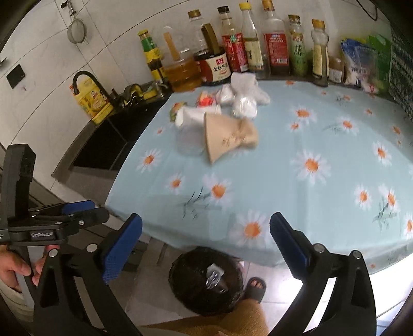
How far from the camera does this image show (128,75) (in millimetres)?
582

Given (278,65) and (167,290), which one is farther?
(167,290)

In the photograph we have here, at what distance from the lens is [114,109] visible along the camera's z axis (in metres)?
0.665

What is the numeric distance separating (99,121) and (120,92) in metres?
0.191

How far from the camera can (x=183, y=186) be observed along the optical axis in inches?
9.99

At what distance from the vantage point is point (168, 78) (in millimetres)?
461

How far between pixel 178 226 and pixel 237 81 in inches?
11.91

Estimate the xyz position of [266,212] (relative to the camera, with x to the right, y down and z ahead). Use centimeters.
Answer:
(7.9, 5.3, 18.8)

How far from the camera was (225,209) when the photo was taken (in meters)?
0.210

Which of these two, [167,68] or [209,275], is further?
[209,275]

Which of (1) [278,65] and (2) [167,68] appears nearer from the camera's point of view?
(1) [278,65]

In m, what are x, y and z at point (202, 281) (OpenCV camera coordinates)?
(-0.008, 0.439, 0.523)

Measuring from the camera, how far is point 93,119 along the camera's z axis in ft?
2.002

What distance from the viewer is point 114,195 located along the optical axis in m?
0.295

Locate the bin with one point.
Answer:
(204, 279)

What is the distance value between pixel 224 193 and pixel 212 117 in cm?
11.0

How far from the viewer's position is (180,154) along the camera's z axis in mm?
300

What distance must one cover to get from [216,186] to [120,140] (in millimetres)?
700
